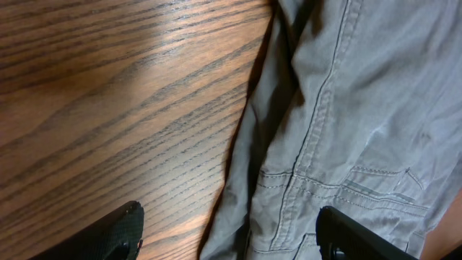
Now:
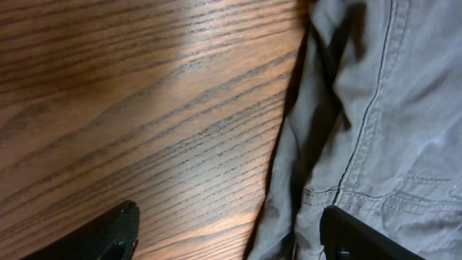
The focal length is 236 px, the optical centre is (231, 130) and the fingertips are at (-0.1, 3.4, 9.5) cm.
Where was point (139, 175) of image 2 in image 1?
[99, 180]
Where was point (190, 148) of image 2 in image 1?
[151, 147]
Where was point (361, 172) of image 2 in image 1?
[314, 156]
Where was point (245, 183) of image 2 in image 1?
[212, 179]
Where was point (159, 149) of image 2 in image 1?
[118, 151]
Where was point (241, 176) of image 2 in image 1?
[208, 172]
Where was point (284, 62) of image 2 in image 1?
[240, 55]
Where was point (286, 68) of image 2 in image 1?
[243, 61]
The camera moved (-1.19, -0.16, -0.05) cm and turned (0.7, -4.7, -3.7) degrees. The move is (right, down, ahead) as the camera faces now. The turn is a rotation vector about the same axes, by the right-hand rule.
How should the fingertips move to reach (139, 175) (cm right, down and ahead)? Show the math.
Match in image 1: (99, 180)
Lens distortion: small
Corrected for the turn = (99, 180) rotated by (-0.7, 4.7, 3.7) degrees = (120, 173)
Shift in x = 120 - 139 = -19 px
Pixels from centre = 120 - 231 = -111 px
Depth = (focal length * move right - pixels from centre * move ahead) / shift = (236 * (-1.19) - (-111) * (-0.05)) / (-19) = (-280.84 - 5.55) / (-19) = -286.39 / (-19) = 15.1 cm
Right of the camera = (x - centre x) * depth / focal length = (139 - 231) * 15.1 / 236 = -5.9 cm
Down from the camera = (y - centre y) * depth / focal length = (175 - 130) * 15.1 / 236 = 2.9 cm
Offset = (right, down, depth) - fingertips = (-5.9, 2.9, 15.1) - (-0.1, 3.4, 9.5) = (-5.8, -0.5, 5.6) cm
Is that point where the fingertips would close? no
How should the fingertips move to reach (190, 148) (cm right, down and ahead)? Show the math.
Match in image 1: (151, 147)
Lens distortion: small
Corrected for the turn = (151, 147) rotated by (-0.7, 4.7, 3.7) degrees = (171, 145)
Shift in x = 171 - 190 = -19 px
Pixels from centre = 171 - 231 = -60 px
Depth = (focal length * move right - pixels from centre * move ahead) / shift = (236 * (-1.19) - (-60) * (-0.05)) / (-19) = (-280.84 - 3) / (-19) = -283.84 / (-19) = 14.9 cm
Right of the camera = (x - centre x) * depth / focal length = (190 - 231) * 14.9 / 236 = -2.6 cm
Down from the camera = (y - centre y) * depth / focal length = (148 - 130) * 14.9 / 236 = 1.1 cm
Offset = (right, down, depth) - fingertips = (-2.6, 1.1, 14.9) - (-0.1, 3.4, 9.5) = (-2.5, -2.3, 5.4) cm
Is that point where the fingertips would close? no
